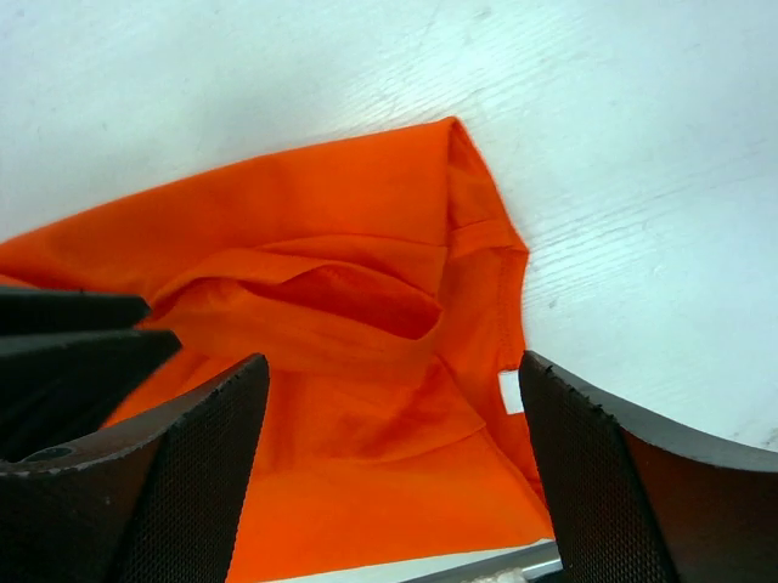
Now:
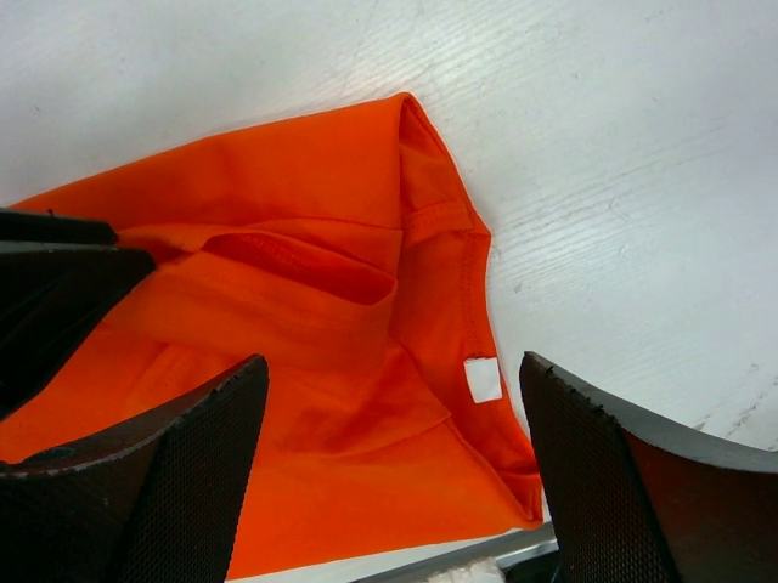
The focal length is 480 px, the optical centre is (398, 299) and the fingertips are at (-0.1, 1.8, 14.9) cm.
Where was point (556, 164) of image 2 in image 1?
[592, 186]
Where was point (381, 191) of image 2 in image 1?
[427, 210]
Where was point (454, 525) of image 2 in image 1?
[485, 534]
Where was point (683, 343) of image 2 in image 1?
[713, 361]
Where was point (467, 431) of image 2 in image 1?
[500, 441]
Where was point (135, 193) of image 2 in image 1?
[192, 205]
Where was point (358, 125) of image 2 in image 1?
[407, 146]
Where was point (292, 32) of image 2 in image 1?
[345, 57]
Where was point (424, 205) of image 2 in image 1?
[467, 223]
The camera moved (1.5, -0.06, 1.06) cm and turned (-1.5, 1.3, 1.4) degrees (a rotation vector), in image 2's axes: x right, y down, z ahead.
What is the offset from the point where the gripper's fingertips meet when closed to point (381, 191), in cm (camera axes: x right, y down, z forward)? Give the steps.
Match in image 1: (427, 210)
Lens distortion: small
Without the rotation = (427, 210) rotated by (1.5, -1.3, -1.4) degrees = (414, 196)
Disparity in x = 414 − 381 = 33 px
Pixels from centre = 414 − 398 = 16 px
Depth = (focal length × move right − pixels from centre × move ahead) / disparity = (480 × 1.5 − 16 × 1.06) / 33 = (720 − 16.96) / 33 = 703.04 / 33 = 21.3 cm
Right of the camera = (x − centre x) × depth / focal length = (381 − 398) × 21.3 / 480 = -0.8 cm
Down from the camera = (y − centre y) × depth / focal length = (191 − 299) × 21.3 / 480 = -4.8 cm
Offset = (right, down, depth) − fingertips = (-0.8, -4.8, 21.3) − (-0.1, 1.8, 14.9) = (-0.7, -6.6, 6.4) cm
If I closed now, would that point be between the fingertips? no
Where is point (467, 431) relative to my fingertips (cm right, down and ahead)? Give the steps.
Match in image 1: (500, 441)
Lens distortion: small
Without the rotation = (500, 441) rotated by (1.5, -1.3, -1.4) degrees = (491, 424)
Disparity in x = 491 − 467 = 24 px
Pixels from centre = 491 − 398 = 93 px
Depth = (focal length × move right − pixels from centre × move ahead) / disparity = (480 × 1.5 − 93 × 1.06) / 24 = (720 − 98.58) / 24 = 621.42 / 24 = 25.9 cm
Right of the camera = (x − centre x) × depth / focal length = (467 − 398) × 25.9 / 480 = 3.7 cm
Down from the camera = (y − centre y) × depth / focal length = (431 − 299) × 25.9 / 480 = 7.1 cm
Offset = (right, down, depth) − fingertips = (3.7, 7.1, 25.9) − (-0.1, 1.8, 14.9) = (3.8, 5.3, 11.0) cm
If I closed now, would that point be between the fingertips? no
